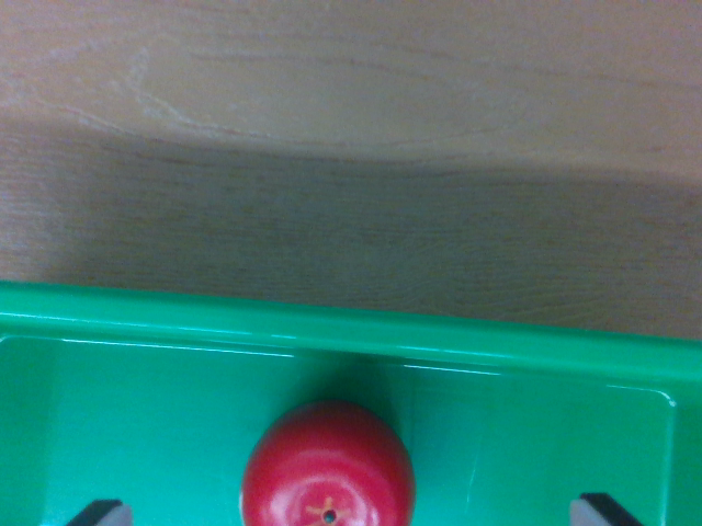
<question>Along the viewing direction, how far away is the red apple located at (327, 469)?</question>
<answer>272mm</answer>
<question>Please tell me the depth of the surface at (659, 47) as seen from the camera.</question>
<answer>341mm</answer>
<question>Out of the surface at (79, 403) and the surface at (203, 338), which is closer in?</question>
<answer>the surface at (203, 338)</answer>
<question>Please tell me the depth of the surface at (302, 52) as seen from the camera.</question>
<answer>340mm</answer>
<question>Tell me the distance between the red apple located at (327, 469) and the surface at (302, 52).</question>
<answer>204mm</answer>
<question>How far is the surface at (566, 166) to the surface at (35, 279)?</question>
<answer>275mm</answer>
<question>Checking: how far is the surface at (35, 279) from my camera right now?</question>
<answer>341mm</answer>
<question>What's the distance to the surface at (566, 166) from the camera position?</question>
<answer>341mm</answer>
